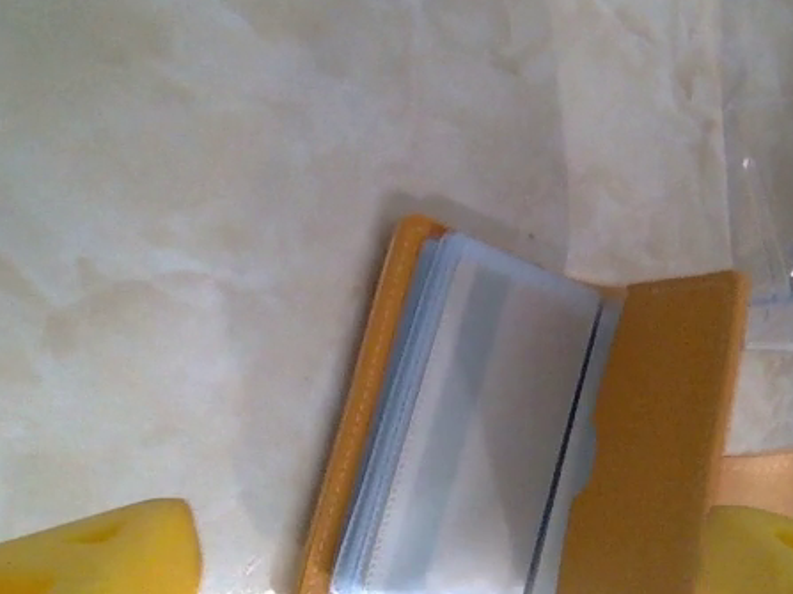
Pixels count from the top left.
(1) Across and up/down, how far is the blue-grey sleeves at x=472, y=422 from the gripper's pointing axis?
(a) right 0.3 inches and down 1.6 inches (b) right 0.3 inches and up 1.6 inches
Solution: a
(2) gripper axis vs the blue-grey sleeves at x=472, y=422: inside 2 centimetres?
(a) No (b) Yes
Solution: a
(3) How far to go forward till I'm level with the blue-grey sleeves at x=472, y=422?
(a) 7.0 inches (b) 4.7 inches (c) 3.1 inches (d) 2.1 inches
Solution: c
